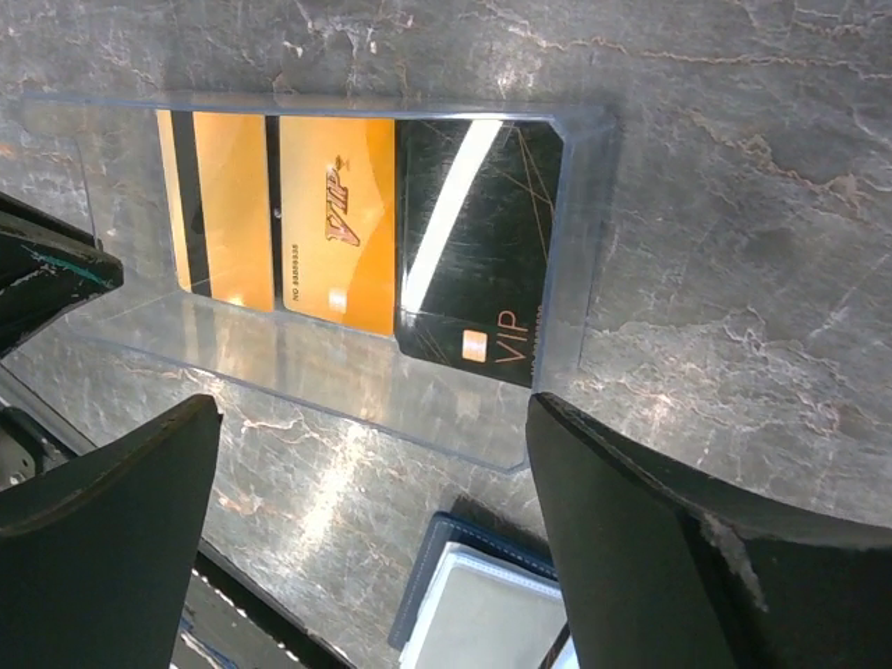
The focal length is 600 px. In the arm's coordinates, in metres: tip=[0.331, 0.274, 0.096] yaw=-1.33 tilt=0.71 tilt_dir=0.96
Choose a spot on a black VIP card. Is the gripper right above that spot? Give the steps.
Black VIP card: at (477, 166)
Where the gripper would land: (491, 308)
Error right in the picture ≈ -0.008 m
Error up in the picture ≈ 0.049 m
Picture right, in the arm's axes = (cos(yaw), sin(yaw)) = (cos(-1.33), sin(-1.33)) = (0.238, -0.971)
Picture up, in the arm's axes = (-sin(yaw), cos(yaw)) = (0.971, 0.238)
Move = error right * picture right + error up * picture up = -0.008 * (0.238, -0.971) + 0.049 * (0.971, 0.238) = (0.046, 0.019) m
Goal = tip + move = (0.331, 0.274) + (0.046, 0.019) = (0.377, 0.293) m
Length of the move = sqrt(0.046^2 + 0.019^2) = 0.050 m
Lined up (within 0.02 m)? 0.050 >= 0.02, so no
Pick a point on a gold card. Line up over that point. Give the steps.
Gold card: at (337, 152)
Where the gripper would land: (491, 308)
Error right in the picture ≈ -0.064 m
Error up in the picture ≈ 0.052 m
Picture right, in the arm's axes = (cos(yaw), sin(yaw)) = (cos(-1.33), sin(-1.33)) = (0.238, -0.971)
Picture up, in the arm's axes = (-sin(yaw), cos(yaw)) = (0.971, 0.238)
Move = error right * picture right + error up * picture up = -0.064 * (0.238, -0.971) + 0.052 * (0.971, 0.238) = (0.035, 0.075) m
Goal = tip + move = (0.331, 0.274) + (0.035, 0.075) = (0.366, 0.349) m
Length of the move = sqrt(0.035^2 + 0.075^2) = 0.083 m
Lined up already (within 0.02 m)? 0.083 >= 0.02, so no
